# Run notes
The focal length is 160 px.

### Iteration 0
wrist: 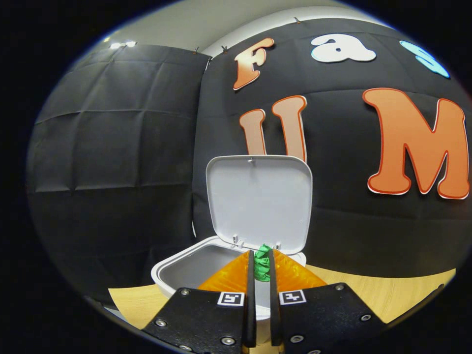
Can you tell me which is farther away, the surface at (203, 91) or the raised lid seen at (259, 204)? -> The surface at (203, 91) lies farther out.
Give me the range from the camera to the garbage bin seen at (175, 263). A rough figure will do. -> Maybe 9 inches.

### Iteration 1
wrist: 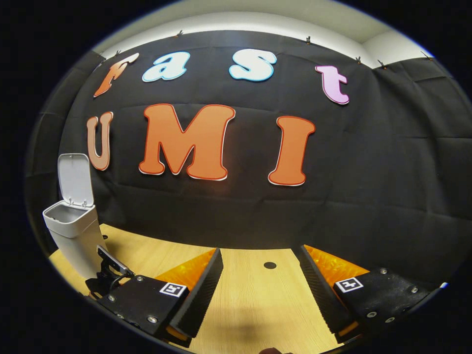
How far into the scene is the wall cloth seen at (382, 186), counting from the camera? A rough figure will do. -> 22 inches or so.
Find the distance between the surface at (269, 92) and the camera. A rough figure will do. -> Maybe 20 inches.

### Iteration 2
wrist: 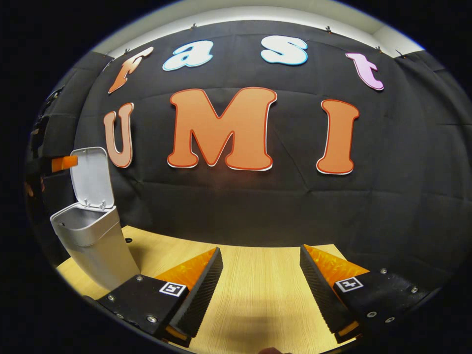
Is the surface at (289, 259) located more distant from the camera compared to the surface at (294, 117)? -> yes
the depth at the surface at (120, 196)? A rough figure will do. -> The depth is 23 inches.

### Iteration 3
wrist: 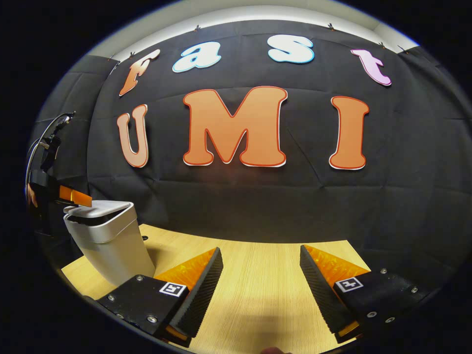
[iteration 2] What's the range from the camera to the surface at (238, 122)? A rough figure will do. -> It's about 18 inches away.
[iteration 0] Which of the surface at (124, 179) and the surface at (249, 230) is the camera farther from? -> The surface at (124, 179) is further away.
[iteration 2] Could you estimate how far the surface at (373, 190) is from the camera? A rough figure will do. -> I'd say 17 inches.
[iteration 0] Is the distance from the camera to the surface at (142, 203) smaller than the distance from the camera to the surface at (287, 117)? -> no
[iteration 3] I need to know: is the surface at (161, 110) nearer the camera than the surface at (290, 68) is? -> no
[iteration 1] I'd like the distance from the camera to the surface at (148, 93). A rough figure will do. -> Somewhere near 19 inches.
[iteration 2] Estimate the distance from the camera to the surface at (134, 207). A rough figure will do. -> About 24 inches from the camera.
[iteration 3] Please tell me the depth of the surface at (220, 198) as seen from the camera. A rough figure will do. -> Depth: 22 inches.
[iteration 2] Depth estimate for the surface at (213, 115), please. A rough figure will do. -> It's about 18 inches away.
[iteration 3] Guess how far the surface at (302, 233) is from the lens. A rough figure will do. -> 22 inches, roughly.
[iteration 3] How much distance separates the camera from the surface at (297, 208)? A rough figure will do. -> Estimated at 20 inches.
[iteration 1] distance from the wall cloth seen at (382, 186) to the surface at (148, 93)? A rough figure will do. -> Straight line: 48 inches.
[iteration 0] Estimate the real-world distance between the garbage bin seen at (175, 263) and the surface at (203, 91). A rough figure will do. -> That's roughly 36 inches.
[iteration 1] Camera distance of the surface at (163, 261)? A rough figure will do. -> Maybe 20 inches.
